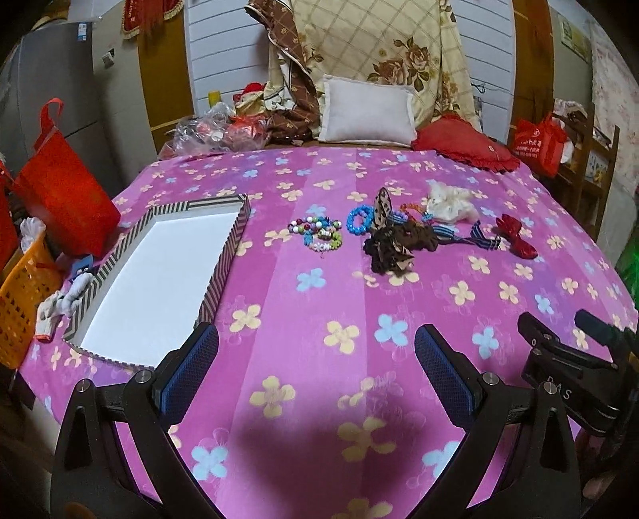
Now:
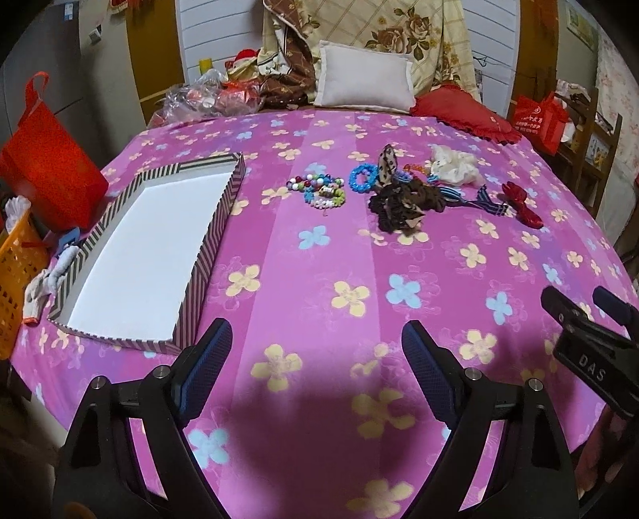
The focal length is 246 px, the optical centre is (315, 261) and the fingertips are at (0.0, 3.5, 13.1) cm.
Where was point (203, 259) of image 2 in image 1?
[210, 297]
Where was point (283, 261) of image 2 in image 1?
[282, 301]
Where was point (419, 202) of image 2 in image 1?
[412, 243]
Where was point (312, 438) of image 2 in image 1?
[301, 458]
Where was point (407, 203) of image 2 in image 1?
[398, 246]
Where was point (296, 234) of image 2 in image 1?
[295, 276]
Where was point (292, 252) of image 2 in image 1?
[291, 293]
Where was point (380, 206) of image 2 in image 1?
[374, 248]
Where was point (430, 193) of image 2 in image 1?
[422, 234]
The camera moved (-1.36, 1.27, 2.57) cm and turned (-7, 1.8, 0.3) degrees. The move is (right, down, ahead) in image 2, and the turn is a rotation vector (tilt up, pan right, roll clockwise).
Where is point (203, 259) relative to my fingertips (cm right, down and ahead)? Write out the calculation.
Same point in image 1: (210, 297)
Lens distortion: too large to triangulate
Depth by eye ≈ 22.4 cm
Right of the camera ≈ -11.1 cm
Down from the camera ≈ -0.2 cm
From the fingertips = (right, down, depth) - fingertips = (-11.1, -0.2, 22.4) - (0.0, 3.5, 13.1) = (-11.1, -3.7, 9.3) cm
Is that point where the fingertips would close? no
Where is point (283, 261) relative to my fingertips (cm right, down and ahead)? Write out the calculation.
Same point in image 1: (282, 301)
Lens distortion: too large to triangulate
Depth by eye ≈ 25.9 cm
Right of the camera = (x - centre x) * depth / focal length = (283 - 315) * 25.9 / 246 = -3.4 cm
Down from the camera = (y - centre y) * depth / focal length = (261 - 261) * 25.9 / 246 = 0.0 cm
From the fingertips = (right, down, depth) - fingertips = (-3.4, 0.0, 25.9) - (0.0, 3.5, 13.1) = (-3.4, -3.5, 12.8) cm
Is that point where the fingertips would close? no
